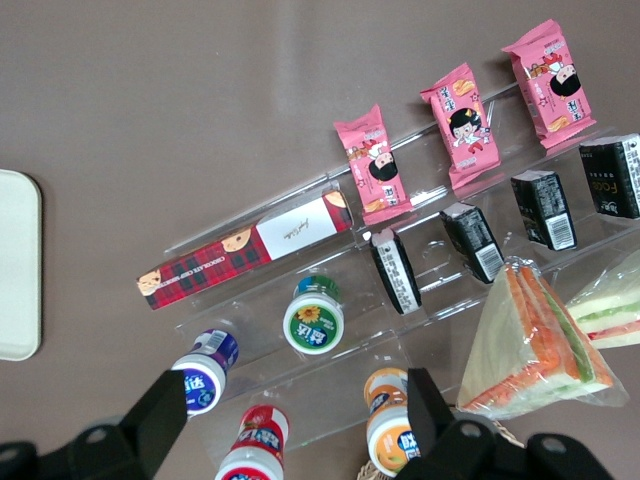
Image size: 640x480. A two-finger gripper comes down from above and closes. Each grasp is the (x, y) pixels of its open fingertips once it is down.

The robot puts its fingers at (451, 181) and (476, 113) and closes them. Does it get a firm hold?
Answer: No

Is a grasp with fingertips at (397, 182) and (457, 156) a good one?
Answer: No

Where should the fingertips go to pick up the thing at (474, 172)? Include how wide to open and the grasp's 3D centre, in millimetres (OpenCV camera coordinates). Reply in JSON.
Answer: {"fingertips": [[429, 151], [489, 121]], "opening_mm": 75, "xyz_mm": [156, -120, 442]}

